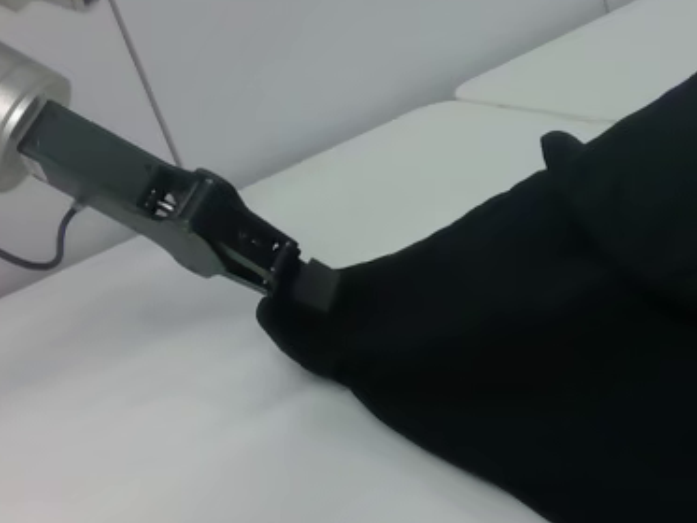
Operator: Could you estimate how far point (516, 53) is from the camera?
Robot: 90.2cm
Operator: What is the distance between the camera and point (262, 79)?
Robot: 80.8cm
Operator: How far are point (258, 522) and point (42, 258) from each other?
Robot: 40.4cm
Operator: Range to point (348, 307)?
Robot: 53.8cm
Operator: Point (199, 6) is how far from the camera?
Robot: 77.6cm
